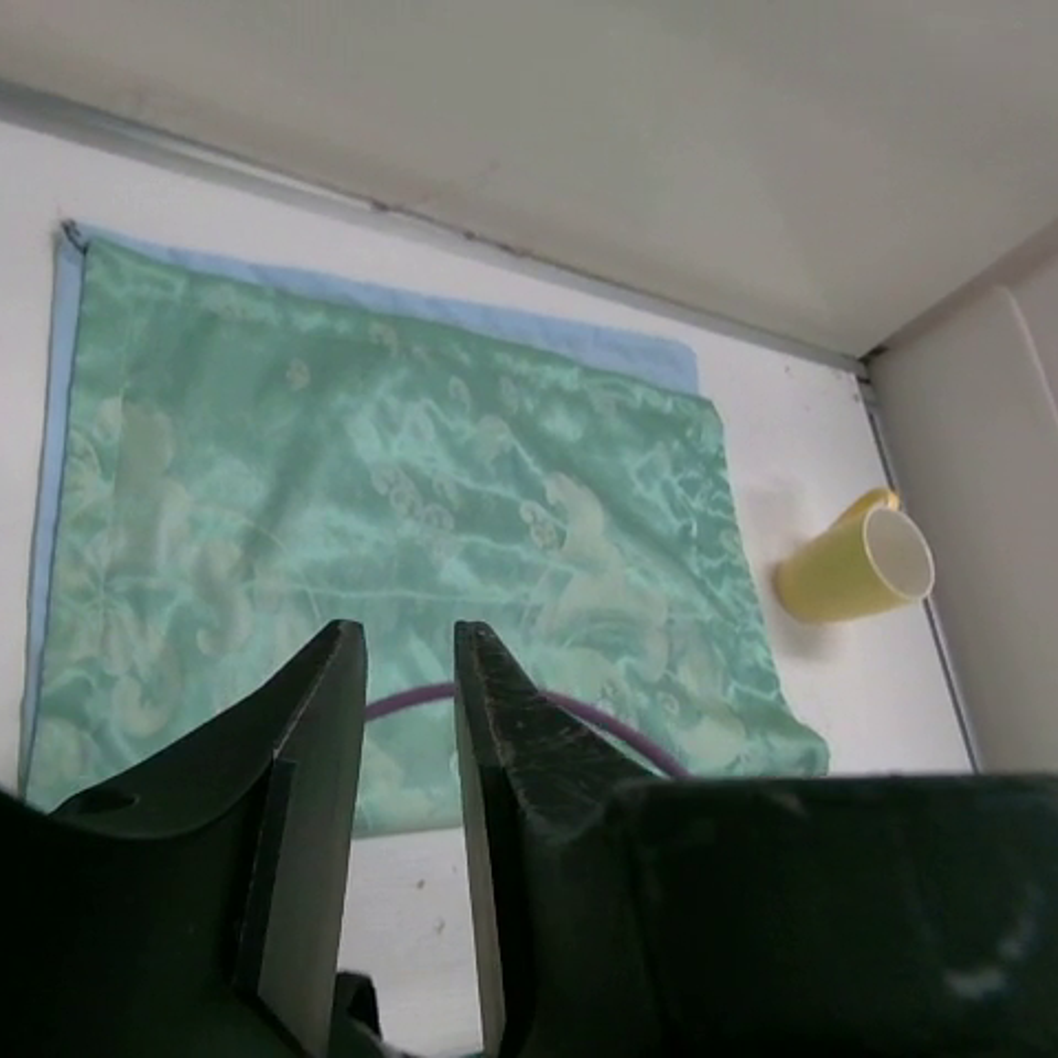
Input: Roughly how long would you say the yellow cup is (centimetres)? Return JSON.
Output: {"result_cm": 12.0}
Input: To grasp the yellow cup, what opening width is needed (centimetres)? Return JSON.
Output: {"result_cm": 7.6}
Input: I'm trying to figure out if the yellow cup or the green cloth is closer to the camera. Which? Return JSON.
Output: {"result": "green cloth"}
